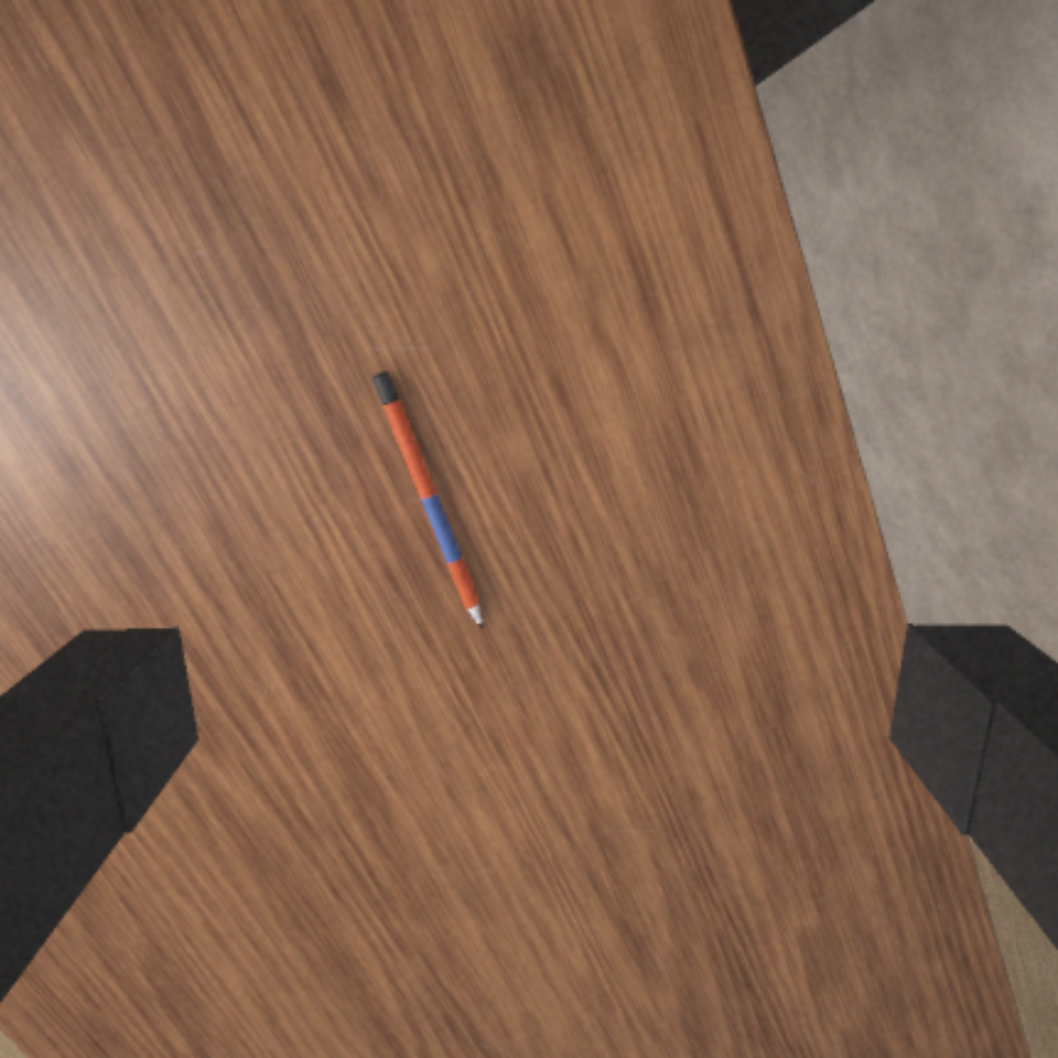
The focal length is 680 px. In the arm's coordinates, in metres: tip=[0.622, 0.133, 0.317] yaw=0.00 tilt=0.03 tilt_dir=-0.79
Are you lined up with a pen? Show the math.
Pen: pixel (428, 492)
Spot straight below the gripper: (525, 386)
Gap right in the image ~ -0.050 m
Gap up in the image ~ -0.051 m
Image right, in the arm's axes = (cos(yaw), sin(yaw)) = (cos(0.00), sin(0.00)) = (1.000, 0.000)
Image up, in the arm's axes = (-sin(yaw), cos(yaw)) = (0.000, 1.000)
Move = gap right * image right + gap up * image up = -0.050 * (1.000, 0.000) + (-0.051) * (0.000, 1.000) = (-0.050, -0.051) m
Goal = tip + move = (0.622, 0.133) + (-0.050, -0.051) = (0.572, 0.082) m
Distance to move = sqrt((-0.050)**2 + (-0.051)**2) = 0.071 m
Lined up (within 0.02 m)? 0.071 >= 0.02, so no
